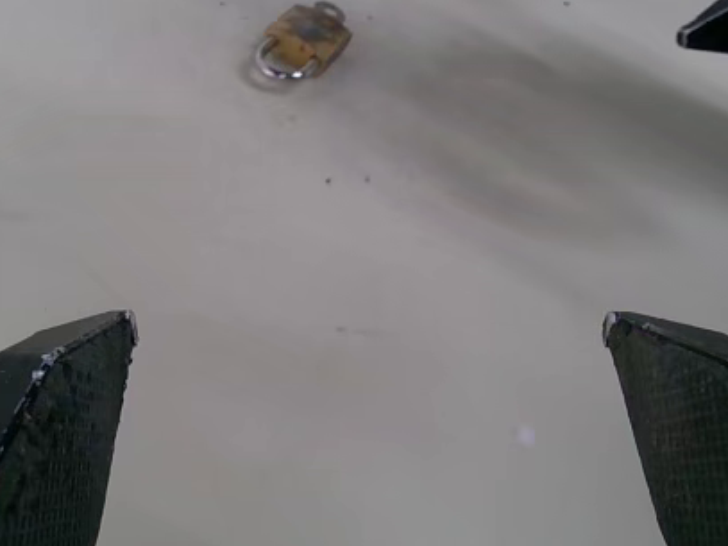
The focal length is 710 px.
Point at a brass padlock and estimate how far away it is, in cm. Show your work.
Pixel: (303, 42)
Edges: (279, 19), (327, 67)
Span in the image = sqrt((327 - 279)**2 + (67 - 19)**2) = 68 px
Physical span ~ 2.4 cm
Depth = focal length * physical span / span in the image = 710 * 2.4 / 68 = 25.1 cm
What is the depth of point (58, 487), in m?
0.073
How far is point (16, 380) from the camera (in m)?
0.071
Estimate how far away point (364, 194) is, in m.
0.210
